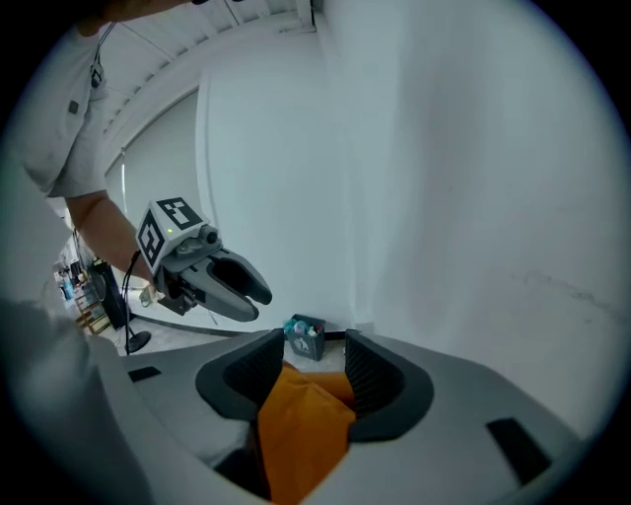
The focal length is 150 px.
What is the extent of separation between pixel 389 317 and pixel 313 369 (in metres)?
0.764

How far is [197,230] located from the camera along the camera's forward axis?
0.585 ft

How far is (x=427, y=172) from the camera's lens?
0.248 meters

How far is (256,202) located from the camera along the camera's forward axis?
0.840 m

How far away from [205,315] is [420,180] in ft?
5.594

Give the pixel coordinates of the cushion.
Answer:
(301,434)

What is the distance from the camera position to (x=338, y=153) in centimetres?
71.9

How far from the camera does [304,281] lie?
0.963 metres

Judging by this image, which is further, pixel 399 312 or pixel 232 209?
pixel 232 209

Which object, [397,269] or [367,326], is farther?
[367,326]

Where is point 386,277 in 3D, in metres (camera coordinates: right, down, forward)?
(0.289, 0.094, 0.562)

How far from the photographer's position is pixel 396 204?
41.0 cm

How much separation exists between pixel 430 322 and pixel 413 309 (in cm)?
8.4

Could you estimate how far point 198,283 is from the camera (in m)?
0.142

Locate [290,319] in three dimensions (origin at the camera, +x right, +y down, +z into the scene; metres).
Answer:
(-0.185, 0.482, 1.048)

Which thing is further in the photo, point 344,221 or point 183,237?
point 344,221

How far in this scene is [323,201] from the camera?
0.800 metres

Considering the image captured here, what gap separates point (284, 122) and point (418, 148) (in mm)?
799
